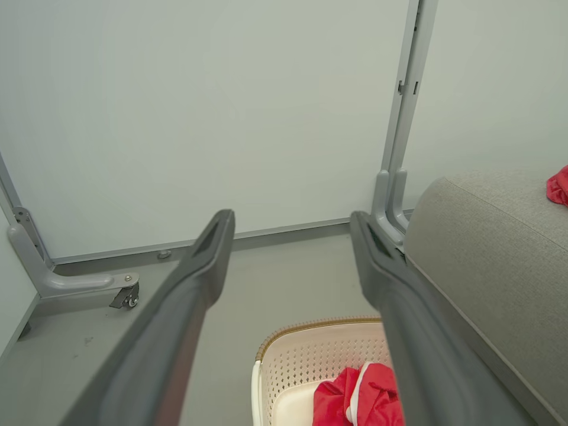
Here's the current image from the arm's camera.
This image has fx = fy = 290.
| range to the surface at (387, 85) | 75.9 centimetres |
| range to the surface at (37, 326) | 65.2 centimetres |
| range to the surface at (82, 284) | 65.0 centimetres |
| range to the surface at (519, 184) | 53.5 centimetres |
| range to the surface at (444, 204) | 60.2 centimetres |
